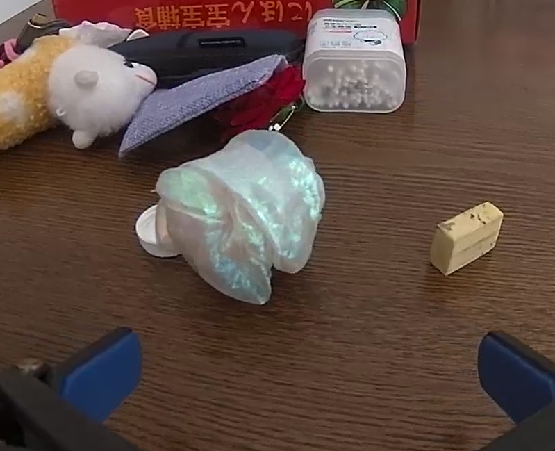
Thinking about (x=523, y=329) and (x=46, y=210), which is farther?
(x=46, y=210)

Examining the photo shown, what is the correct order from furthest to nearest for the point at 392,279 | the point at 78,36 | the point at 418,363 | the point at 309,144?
the point at 78,36
the point at 309,144
the point at 392,279
the point at 418,363

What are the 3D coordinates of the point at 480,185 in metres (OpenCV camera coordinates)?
(0.106, -0.020, 0.255)

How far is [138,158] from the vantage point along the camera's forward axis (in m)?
0.297

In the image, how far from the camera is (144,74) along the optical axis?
30.6 cm

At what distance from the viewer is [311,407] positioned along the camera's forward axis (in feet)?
0.557

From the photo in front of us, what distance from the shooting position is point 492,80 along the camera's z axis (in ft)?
1.158

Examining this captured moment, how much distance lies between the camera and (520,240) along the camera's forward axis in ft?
0.730

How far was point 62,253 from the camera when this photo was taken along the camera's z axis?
23.8 cm

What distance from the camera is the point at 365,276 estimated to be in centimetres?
21.4

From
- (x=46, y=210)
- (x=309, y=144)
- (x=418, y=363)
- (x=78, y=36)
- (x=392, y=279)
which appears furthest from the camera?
(x=78, y=36)

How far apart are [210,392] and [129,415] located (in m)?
0.031

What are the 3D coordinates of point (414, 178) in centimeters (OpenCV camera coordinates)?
(7.2, -2.5, 26.4)

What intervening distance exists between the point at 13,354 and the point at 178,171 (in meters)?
0.105

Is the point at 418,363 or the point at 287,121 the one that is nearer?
the point at 418,363

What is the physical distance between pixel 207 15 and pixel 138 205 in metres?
0.214

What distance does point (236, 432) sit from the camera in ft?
0.539

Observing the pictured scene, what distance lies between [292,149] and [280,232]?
0.033 m

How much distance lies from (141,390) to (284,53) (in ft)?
0.732

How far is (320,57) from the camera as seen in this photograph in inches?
11.77

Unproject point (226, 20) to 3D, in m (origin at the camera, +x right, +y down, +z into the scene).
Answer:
(-0.044, -0.169, 0.402)

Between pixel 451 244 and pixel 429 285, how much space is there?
0.020m

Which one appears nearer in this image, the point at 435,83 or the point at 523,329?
the point at 523,329
